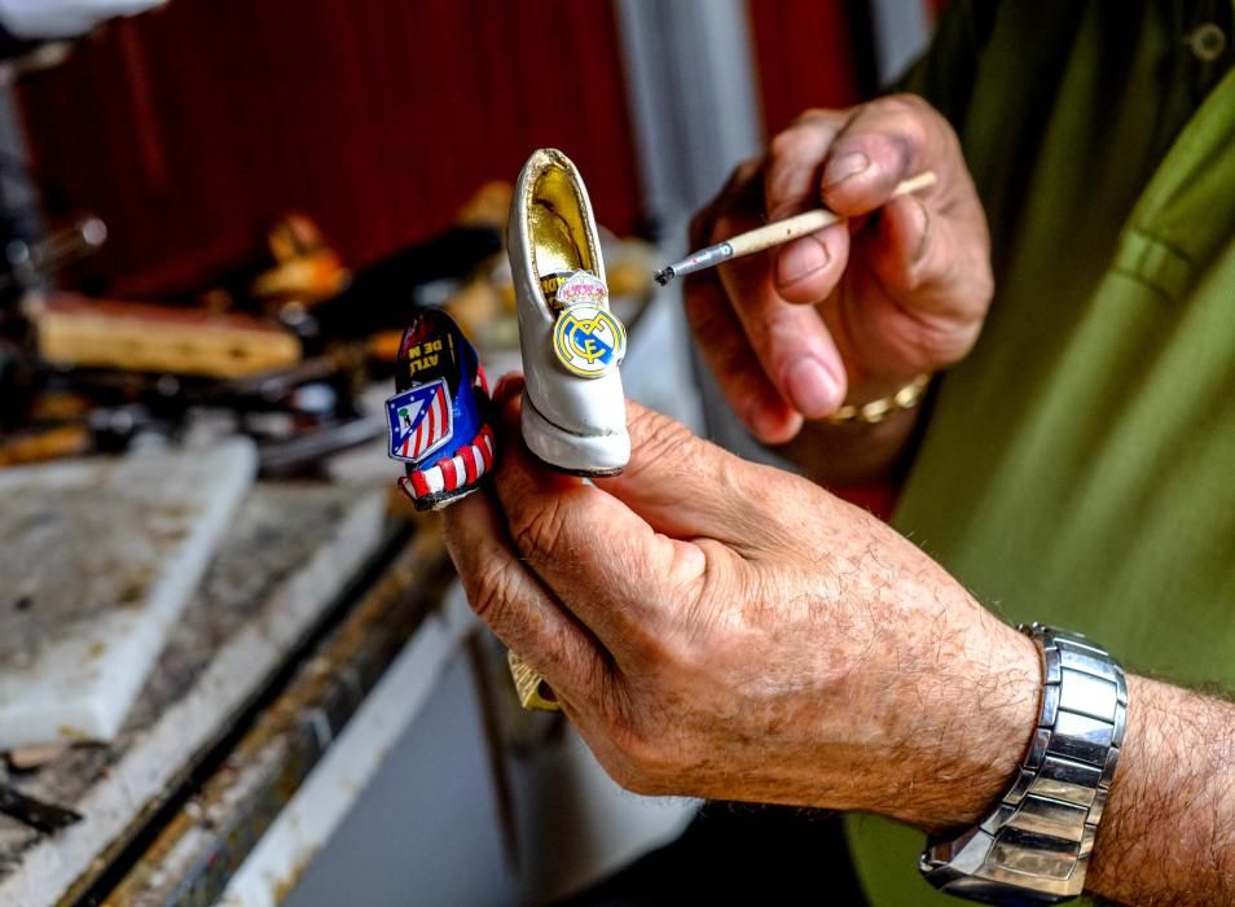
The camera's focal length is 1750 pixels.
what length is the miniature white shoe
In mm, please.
About 72 mm
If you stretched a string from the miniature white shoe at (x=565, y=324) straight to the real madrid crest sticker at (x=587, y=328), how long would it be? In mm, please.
About 5 mm
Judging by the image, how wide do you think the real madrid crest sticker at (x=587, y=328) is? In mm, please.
About 15 mm
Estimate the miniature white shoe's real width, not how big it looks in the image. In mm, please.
About 21 mm
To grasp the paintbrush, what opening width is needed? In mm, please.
About 6 mm
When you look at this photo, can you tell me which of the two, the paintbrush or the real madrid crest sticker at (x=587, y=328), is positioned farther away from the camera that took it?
The paintbrush
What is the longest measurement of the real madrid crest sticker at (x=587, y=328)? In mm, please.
About 23 mm
